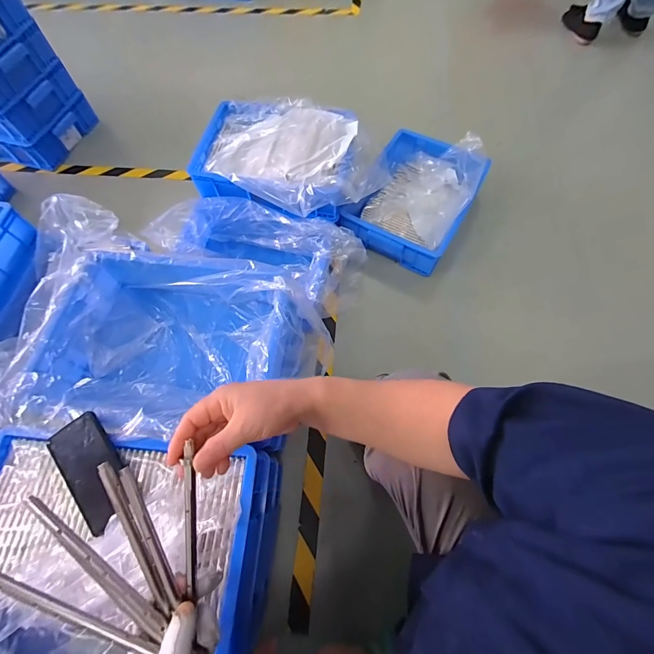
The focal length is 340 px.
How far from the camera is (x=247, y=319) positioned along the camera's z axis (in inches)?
27.53

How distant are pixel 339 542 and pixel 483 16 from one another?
7.159 ft

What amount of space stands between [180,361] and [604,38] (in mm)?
2183

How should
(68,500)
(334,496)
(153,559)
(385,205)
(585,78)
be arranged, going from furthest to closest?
(585,78)
(385,205)
(334,496)
(68,500)
(153,559)

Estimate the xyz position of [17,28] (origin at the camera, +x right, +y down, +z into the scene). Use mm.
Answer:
(-903, -872, 986)

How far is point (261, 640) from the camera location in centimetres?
61.7

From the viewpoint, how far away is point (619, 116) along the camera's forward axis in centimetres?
158.4

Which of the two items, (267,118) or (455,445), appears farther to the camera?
(267,118)

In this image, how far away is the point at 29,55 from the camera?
3.330 feet

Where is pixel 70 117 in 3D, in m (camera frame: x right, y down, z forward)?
(-0.906, -0.741, 1.194)

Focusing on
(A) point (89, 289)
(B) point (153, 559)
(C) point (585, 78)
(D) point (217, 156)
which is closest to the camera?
(B) point (153, 559)

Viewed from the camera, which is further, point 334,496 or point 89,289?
point 334,496

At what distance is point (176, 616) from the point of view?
28.0 cm

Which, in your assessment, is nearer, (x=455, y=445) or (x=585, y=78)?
(x=455, y=445)

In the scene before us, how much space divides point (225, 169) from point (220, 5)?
1.452 metres

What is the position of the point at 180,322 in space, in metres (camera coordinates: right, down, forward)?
(-0.301, -0.010, 0.693)

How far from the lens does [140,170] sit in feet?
3.906

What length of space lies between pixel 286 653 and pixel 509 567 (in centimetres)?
60.6

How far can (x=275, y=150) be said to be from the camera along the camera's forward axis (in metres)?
0.903

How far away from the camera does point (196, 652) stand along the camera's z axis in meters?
0.283

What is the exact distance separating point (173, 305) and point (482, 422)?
0.634 meters

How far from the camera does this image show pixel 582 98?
5.300 feet

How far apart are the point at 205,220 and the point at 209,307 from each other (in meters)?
0.358
